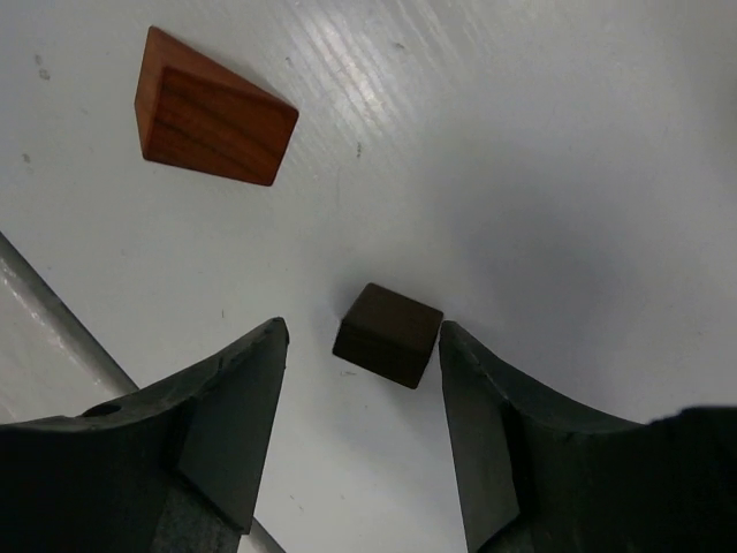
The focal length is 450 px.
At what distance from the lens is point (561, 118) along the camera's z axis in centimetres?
12.8

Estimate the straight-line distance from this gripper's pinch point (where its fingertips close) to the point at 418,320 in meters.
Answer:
0.020

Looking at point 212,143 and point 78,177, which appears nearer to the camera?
point 212,143

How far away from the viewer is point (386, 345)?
141mm

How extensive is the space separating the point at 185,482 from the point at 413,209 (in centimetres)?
10.3

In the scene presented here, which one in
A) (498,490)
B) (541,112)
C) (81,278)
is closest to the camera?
(498,490)

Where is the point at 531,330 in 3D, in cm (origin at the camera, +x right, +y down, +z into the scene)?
(5.3, 1.9, 15.5)

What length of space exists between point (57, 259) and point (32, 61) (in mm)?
84

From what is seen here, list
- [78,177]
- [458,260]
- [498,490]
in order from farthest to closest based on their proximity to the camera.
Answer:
1. [78,177]
2. [458,260]
3. [498,490]

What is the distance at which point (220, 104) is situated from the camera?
0.136 meters

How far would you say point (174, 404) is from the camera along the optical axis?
3.10 inches

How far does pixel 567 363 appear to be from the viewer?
0.156m

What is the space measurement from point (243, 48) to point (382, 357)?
10.9cm

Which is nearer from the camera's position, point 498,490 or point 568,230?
point 498,490

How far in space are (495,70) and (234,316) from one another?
13.5 centimetres

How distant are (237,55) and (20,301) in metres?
0.171

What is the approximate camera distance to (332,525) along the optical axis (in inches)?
8.88

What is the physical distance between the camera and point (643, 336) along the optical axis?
0.477ft

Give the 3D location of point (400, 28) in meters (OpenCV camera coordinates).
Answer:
(0.006, -0.071, 0.130)

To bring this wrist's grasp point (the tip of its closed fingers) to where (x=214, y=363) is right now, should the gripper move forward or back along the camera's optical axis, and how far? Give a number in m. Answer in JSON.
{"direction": "back", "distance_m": 0.045}

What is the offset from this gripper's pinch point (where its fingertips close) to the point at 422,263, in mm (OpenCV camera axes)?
(21, -22, 8)

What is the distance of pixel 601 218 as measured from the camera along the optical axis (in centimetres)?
13.5

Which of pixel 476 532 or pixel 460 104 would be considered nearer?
pixel 476 532

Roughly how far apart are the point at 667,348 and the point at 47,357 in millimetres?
277

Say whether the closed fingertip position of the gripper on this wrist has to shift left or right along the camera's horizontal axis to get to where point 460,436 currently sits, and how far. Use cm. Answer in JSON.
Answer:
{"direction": "right", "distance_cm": 2.6}

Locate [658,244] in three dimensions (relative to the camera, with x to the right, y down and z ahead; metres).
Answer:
(0.083, -0.009, 0.133)

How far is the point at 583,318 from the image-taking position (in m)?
0.149
